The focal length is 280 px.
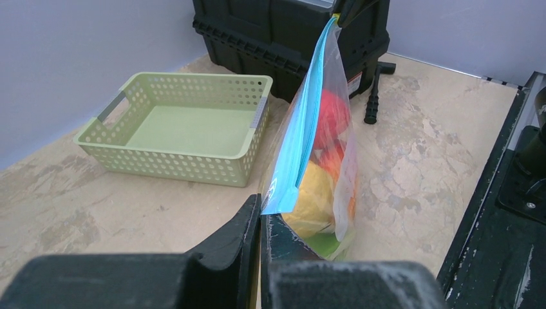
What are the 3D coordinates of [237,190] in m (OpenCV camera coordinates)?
(-0.063, 0.057, 0.452)

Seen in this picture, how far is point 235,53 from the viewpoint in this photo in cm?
60.3

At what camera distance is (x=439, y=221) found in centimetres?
39.0

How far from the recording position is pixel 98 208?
0.450 meters

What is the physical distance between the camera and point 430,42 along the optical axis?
2.226 feet

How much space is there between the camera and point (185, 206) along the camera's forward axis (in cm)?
44.1

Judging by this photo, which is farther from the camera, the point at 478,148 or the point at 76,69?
the point at 76,69

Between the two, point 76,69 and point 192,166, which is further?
point 76,69

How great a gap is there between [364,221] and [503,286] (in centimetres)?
17.0

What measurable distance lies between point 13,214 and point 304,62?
21.56 inches

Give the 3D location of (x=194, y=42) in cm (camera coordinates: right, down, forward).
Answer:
(-22.6, -31.2, 75.9)

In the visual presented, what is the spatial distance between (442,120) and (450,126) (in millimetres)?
19

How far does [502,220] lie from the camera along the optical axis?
37.8cm

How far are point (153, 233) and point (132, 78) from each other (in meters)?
0.324

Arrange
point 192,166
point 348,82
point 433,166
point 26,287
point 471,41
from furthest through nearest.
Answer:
point 471,41 → point 348,82 → point 433,166 → point 192,166 → point 26,287

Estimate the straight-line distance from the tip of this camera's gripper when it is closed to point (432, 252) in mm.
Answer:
318

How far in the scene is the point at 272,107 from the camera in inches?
23.09

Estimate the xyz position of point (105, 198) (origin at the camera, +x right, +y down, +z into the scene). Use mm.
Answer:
(-288, 72, 463)

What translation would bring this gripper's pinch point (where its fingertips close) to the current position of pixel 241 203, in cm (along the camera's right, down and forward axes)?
(-4.8, 5.0, 28.8)

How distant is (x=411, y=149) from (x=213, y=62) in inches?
20.98

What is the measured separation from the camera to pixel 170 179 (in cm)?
47.9

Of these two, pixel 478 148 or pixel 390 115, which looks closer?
pixel 478 148

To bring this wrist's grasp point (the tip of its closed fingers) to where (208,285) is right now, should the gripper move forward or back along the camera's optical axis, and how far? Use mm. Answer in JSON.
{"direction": "back", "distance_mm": 105}

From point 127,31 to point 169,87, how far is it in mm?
176

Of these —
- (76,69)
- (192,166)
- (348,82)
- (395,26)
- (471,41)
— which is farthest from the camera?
(395,26)

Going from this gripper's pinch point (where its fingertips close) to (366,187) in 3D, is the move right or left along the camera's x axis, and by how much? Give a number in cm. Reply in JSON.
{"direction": "right", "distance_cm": 14.9}

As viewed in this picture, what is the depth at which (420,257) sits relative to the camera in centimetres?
36.0
